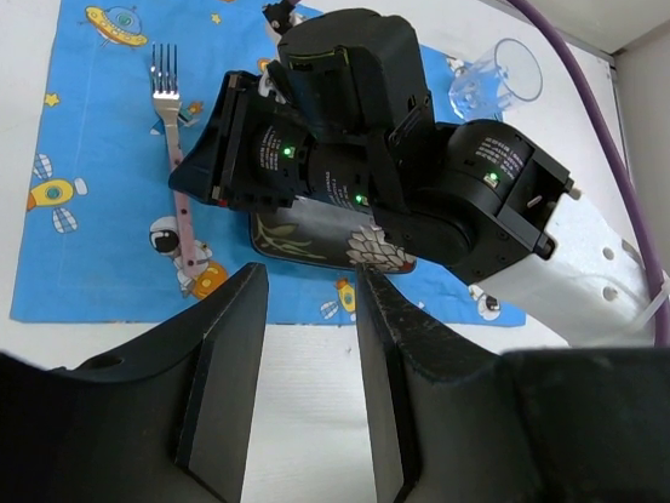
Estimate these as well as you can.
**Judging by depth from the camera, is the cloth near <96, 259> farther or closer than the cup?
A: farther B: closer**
B

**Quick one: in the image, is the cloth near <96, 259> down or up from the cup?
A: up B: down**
B

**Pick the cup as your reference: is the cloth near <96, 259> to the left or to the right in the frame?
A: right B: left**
B

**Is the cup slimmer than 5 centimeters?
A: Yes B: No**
B

